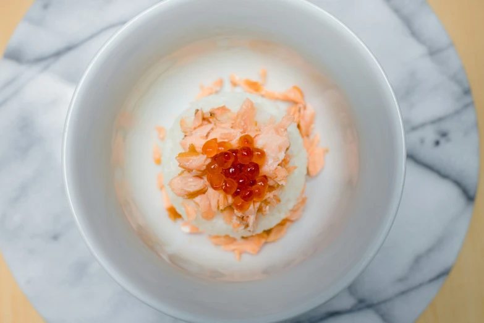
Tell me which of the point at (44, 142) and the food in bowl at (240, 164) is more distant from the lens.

The point at (44, 142)

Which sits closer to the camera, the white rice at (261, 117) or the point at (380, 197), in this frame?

The point at (380, 197)

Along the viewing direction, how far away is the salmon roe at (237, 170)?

20.4 centimeters

